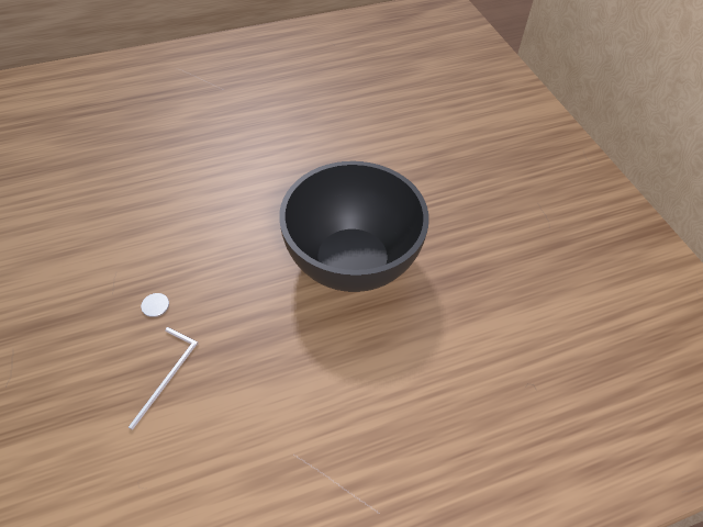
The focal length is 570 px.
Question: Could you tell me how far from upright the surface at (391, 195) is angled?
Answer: Roughly 16°

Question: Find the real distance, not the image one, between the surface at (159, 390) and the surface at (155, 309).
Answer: Roughly 6.2 cm

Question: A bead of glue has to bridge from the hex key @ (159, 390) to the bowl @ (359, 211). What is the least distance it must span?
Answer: Roughly 8.3 cm

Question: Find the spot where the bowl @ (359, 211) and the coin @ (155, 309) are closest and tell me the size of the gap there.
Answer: Roughly 9.2 cm

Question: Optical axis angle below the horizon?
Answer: Roughly 54°

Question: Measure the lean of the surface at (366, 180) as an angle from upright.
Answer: Roughly 10°

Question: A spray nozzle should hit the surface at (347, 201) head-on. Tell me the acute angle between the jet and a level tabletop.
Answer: Roughly 30°

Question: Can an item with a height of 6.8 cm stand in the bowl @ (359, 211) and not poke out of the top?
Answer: No

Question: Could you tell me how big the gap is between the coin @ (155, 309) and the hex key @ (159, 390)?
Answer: Roughly 1.2 cm

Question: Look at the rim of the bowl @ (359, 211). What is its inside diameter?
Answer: Roughly 9.3 cm

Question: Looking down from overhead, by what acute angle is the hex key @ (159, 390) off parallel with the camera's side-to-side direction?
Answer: Roughly 63°

